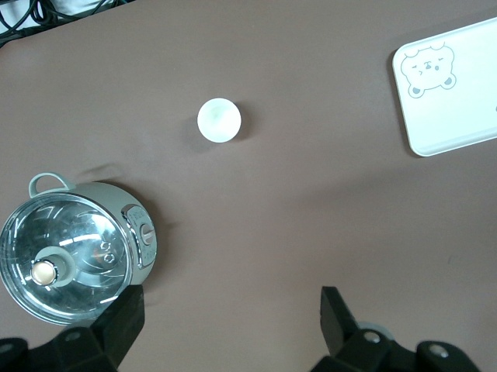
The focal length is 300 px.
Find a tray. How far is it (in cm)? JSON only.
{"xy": [450, 88], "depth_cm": 58.5}
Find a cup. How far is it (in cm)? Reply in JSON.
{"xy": [219, 119], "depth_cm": 56.8}
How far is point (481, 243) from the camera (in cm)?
62.6
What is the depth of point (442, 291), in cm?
64.2
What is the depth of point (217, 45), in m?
0.592
